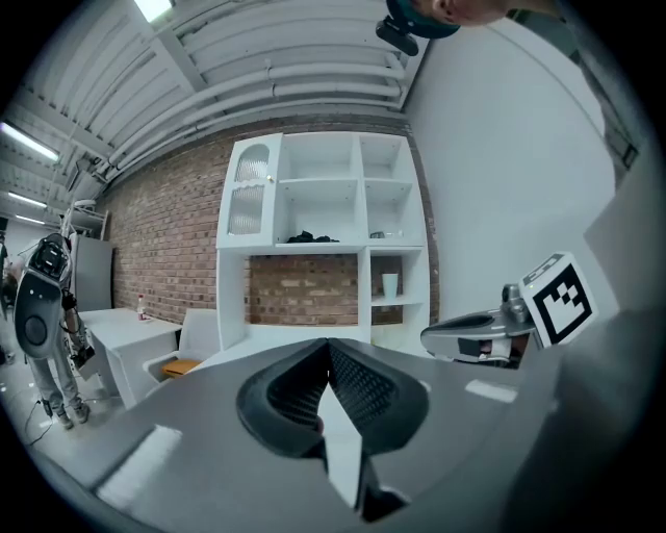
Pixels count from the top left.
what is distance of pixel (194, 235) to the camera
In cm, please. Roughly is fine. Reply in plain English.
I'd estimate 100 cm.

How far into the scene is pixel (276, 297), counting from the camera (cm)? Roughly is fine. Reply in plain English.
97 cm from the camera.

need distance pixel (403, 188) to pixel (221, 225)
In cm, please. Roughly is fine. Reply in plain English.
It comes to 95 cm.

